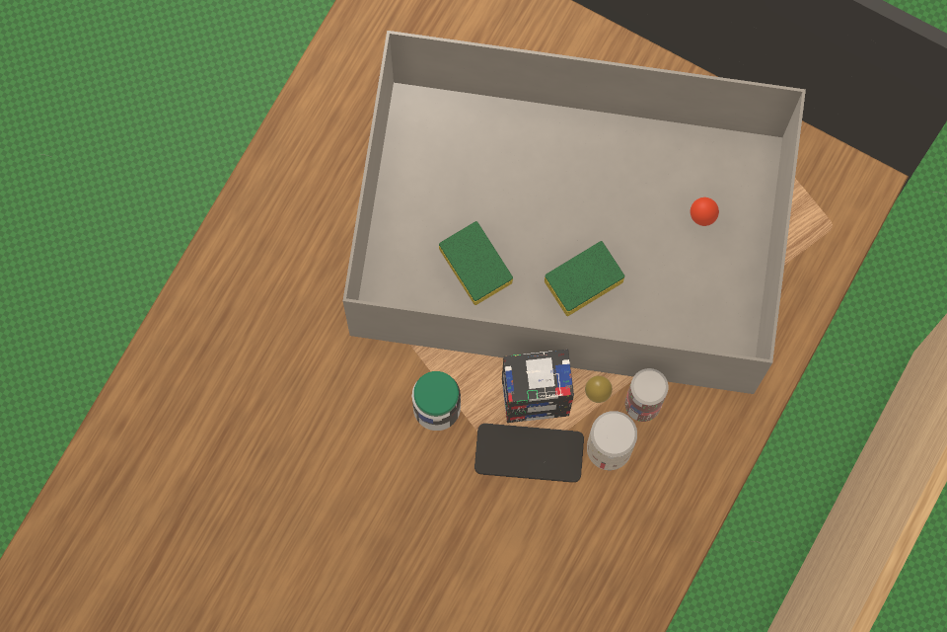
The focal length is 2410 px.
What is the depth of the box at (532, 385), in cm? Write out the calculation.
True span ~ 9.5 cm
Edges: (504, 389), (571, 382)
Span in the image = sqrt((571 - 504)**2 + (389 - 382)**2) = 67 px
Depth = focal length * true span / span in the image = 2410 * 9.5 / 67 = 341.7 cm
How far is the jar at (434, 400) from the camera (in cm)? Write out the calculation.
True span ~ 6.7 cm
Edges: (412, 400), (460, 400)
Span in the image = 460 - 412 = 48 px
Depth = focal length * true span / span in the image = 2410 * 6.7 / 48 = 336.4 cm
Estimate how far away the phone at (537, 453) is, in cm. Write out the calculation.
True span ~ 15.4 cm
Edges: (477, 448), (582, 457)
Span in the image = sqrt((582 - 477)**2 + (457 - 448)**2) = 105 px
Depth = focal length * true span / span in the image = 2410 * 15.4 / 105 = 353.5 cm
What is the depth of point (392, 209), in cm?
359.7
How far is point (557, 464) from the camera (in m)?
3.506
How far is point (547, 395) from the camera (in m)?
3.375
